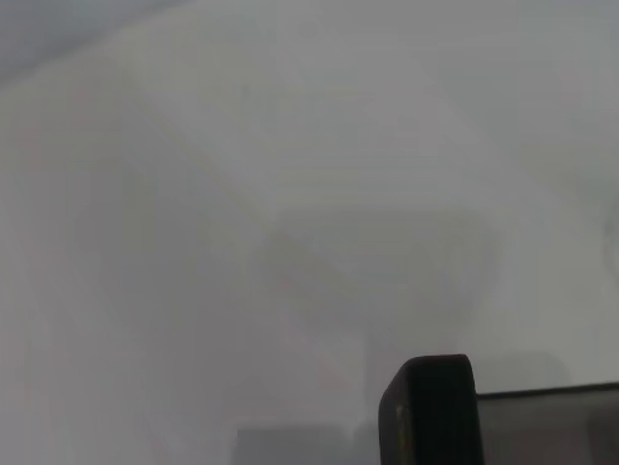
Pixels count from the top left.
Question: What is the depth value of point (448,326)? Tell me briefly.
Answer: It's 0.348 m away.

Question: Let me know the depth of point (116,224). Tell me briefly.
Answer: Roughly 0.370 m from the viewpoint.

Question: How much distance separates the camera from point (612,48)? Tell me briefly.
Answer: About 0.443 m from the camera.

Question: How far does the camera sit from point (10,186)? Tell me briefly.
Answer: Estimated at 0.378 m.

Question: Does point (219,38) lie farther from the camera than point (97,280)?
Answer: yep

